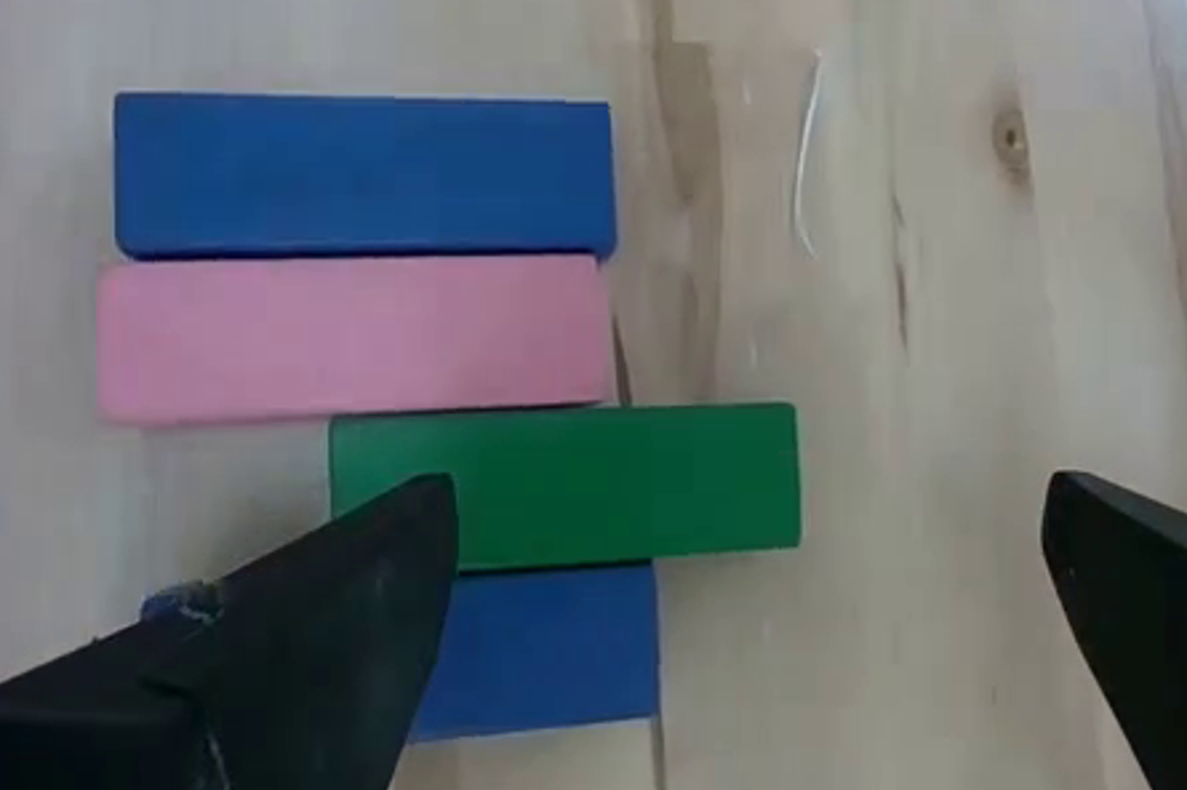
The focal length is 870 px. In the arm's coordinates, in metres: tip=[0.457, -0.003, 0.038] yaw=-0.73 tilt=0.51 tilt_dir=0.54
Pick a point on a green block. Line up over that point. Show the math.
Green block: at (644, 481)
Spot straight below the gripper: (719, 509)
Error right in the picture: about -0.012 m
Error up in the picture: about 0.005 m
Picture right, in the arm's axes = (cos(yaw), sin(yaw)) = (cos(-0.73), sin(-0.73)) = (0.745, -0.667)
Picture up, in the arm's axes = (-sin(yaw), cos(yaw)) = (0.667, 0.745)
Move = error right * picture right + error up * picture up = -0.012 * (0.745, -0.667) + 0.005 * (0.667, 0.745) = (-0.006, 0.012) m
Target = tip + move = (0.457, -0.003) + (-0.006, 0.012) = (0.451, 0.009) m
Length of the move = sqrt((-0.006)^2 + 0.012^2) = 0.013 m
Lined up before the move (within 0.02 m)? 0.013 < 0.02, so yes
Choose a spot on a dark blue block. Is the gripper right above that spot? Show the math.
Dark blue block: at (548, 652)
Spot straight below the gripper: (719, 509)
Error right in the picture: about -0.027 m
Error up in the picture: about -0.021 m
Picture right, in the arm's axes = (cos(yaw), sin(yaw)) = (cos(-0.73), sin(-0.73)) = (0.745, -0.667)
Picture up, in the arm's axes = (-sin(yaw), cos(yaw)) = (0.667, 0.745)
Move = error right * picture right + error up * picture up = -0.027 * (0.745, -0.667) + (-0.021) * (0.667, 0.745) = (-0.034, 0.002) m
Target = tip + move = (0.457, -0.003) + (-0.034, 0.002) = (0.423, -0.001) m
Length of the move = sqrt((-0.034)^2 + 0.002^2) = 0.034 m
Lined up (within 0.02 m)? 0.034 >= 0.02, so no
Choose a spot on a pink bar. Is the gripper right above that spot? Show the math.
Pink bar: at (252, 337)
Spot straight below the gripper: (719, 509)
Error right in the picture: about -0.072 m
Error up in the picture: about 0.026 m
Picture right, in the arm's axes = (cos(yaw), sin(yaw)) = (cos(-0.73), sin(-0.73)) = (0.745, -0.667)
Picture up, in the arm's axes = (-sin(yaw), cos(yaw)) = (0.667, 0.745)
Move = error right * picture right + error up * picture up = -0.072 * (0.745, -0.667) + 0.026 * (0.667, 0.745) = (-0.036, 0.067) m
Target = tip + move = (0.457, -0.003) + (-0.036, 0.067) = (0.421, 0.064) m
Length of the move = sqrt((-0.036)^2 + 0.067^2) = 0.076 m
Lined up (within 0.02 m)? 0.076 >= 0.02, so no
